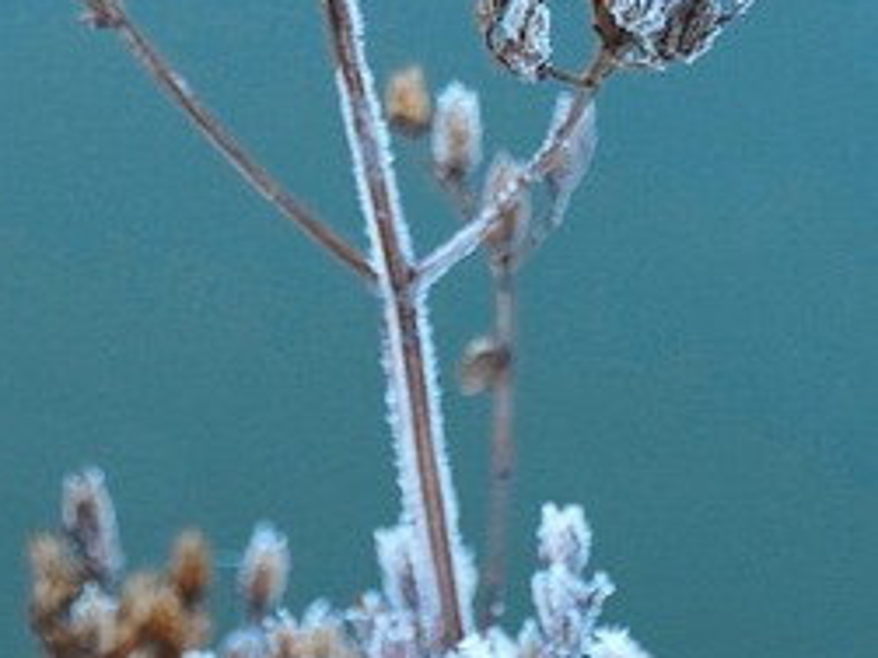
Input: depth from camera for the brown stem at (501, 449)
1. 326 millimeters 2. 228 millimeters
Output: 1
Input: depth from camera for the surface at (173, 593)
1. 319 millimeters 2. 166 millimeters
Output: 1
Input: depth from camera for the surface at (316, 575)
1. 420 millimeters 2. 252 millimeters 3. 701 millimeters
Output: 1
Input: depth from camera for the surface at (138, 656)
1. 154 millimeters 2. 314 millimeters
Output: 2
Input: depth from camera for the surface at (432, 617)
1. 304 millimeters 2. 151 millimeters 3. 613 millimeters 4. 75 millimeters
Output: 1
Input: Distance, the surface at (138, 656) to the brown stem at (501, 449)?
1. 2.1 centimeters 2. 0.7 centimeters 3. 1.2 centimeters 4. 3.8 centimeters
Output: 4
